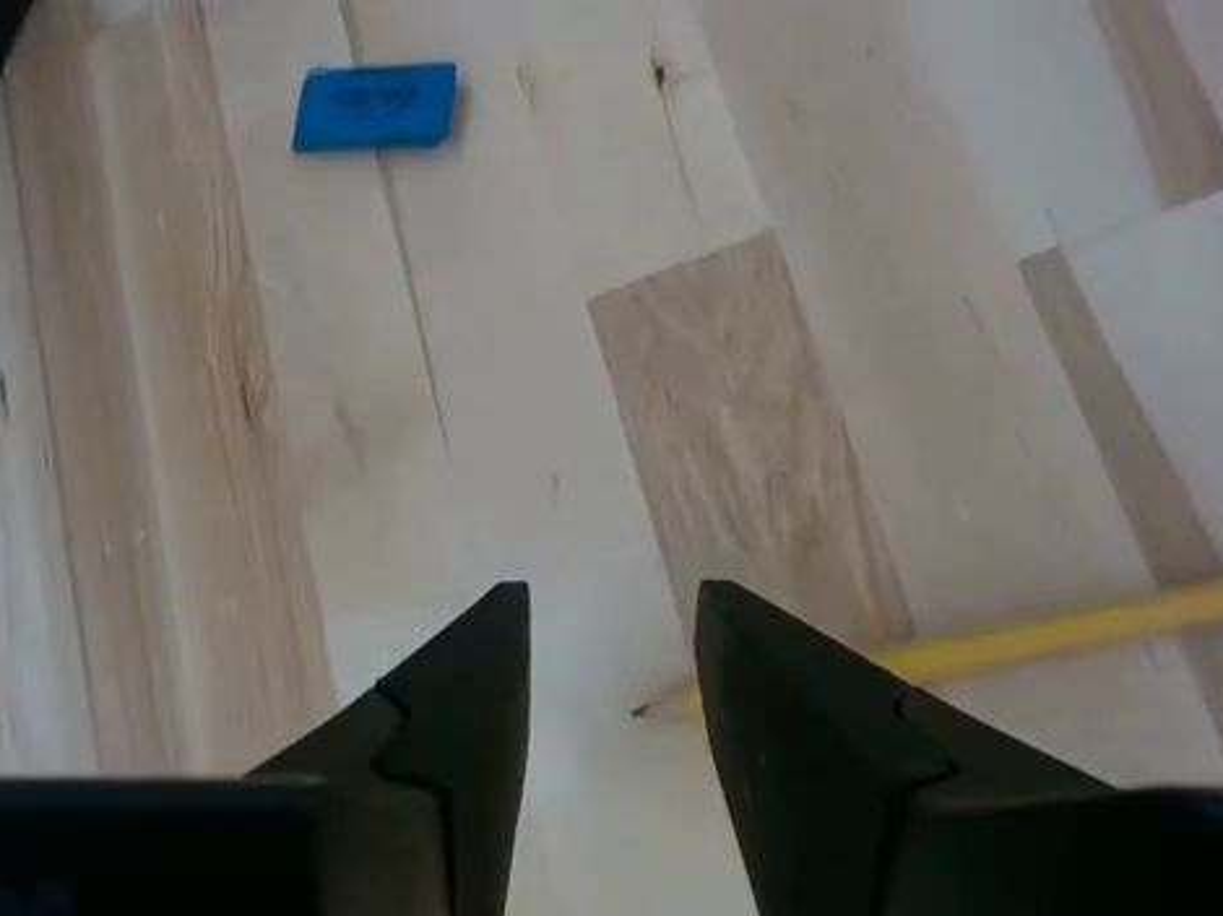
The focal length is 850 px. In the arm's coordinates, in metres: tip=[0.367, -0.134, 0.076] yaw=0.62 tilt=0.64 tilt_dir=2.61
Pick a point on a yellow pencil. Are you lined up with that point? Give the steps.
Yellow pencil: at (1109, 625)
Where the gripper would land if it went straight down: (695, 643)
Offset right in the image ≈ 0.079 m
Offset up in the image ≈ 0.002 m
Image right, in the arm's axes = (cos(yaw), sin(yaw)) = (cos(0.62), sin(0.62)) = (0.814, 0.581)
Image up, in the arm's axes = (-sin(yaw), cos(yaw)) = (-0.581, 0.814)
Move = offset right × image right + offset up × image up = 0.079 × (0.814, 0.581) + 0.002 × (-0.581, 0.814) = (0.063, 0.048) m
Target = tip + move = (0.367, -0.134) + (0.063, 0.048) = (0.430, -0.086) m
Length of the move = √(0.063² + 0.048²) = 0.079 m
Lined up (within 0.02 m)? 0.079 ≥ 0.02, so no
